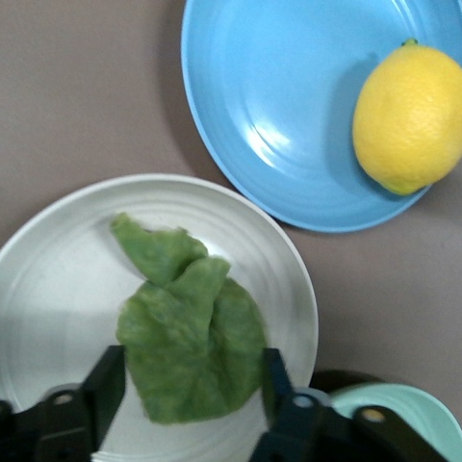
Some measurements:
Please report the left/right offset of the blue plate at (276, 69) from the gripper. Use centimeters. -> 4.7 right
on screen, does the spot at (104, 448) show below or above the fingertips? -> below
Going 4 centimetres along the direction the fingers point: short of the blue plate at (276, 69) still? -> yes
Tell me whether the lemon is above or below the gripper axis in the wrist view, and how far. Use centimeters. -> 12.1 up
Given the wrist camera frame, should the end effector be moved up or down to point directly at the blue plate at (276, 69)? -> up
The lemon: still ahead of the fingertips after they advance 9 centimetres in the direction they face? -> no
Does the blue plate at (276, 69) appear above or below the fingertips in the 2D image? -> above
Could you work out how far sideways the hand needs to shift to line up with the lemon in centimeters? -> 11.7 right
